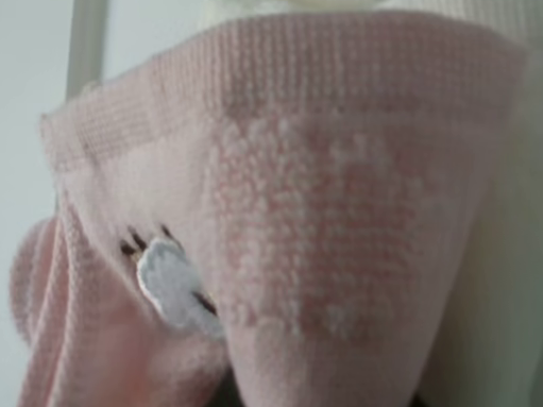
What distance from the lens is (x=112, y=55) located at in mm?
292

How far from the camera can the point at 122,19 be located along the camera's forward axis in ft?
0.936

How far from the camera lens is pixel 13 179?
14.60 inches

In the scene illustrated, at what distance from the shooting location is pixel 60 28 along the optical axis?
32.4 cm

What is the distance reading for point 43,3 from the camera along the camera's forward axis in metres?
0.336

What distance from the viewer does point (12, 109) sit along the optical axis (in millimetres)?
369

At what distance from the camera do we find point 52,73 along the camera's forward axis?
0.333 m

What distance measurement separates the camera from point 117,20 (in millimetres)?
288

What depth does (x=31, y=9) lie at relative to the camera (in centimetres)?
34.5

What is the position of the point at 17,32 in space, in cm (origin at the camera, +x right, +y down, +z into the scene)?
(-13.7, -9.3, 35.9)

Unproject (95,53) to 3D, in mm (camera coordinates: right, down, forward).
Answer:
(-81, -69, 303)

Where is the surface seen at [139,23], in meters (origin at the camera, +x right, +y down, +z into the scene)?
(-0.055, -0.076, 0.277)
